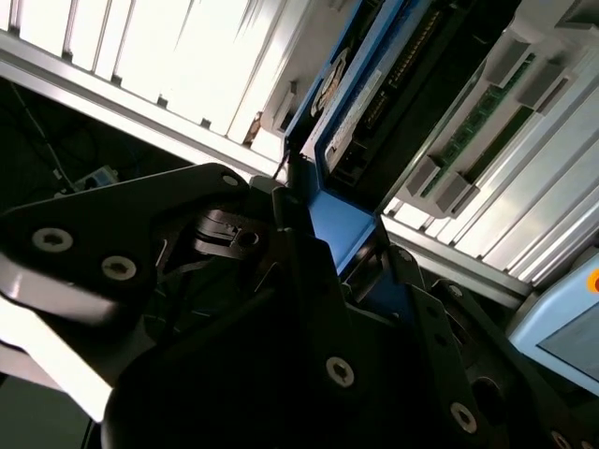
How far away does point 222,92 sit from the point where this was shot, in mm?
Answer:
Around 312 mm.
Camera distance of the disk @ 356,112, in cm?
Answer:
Somewhere near 12.7 cm.
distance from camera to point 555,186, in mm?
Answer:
The depth is 361 mm.
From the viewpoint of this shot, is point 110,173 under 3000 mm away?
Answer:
yes
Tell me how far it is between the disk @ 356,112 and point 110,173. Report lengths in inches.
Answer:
Close to 50.0 in.
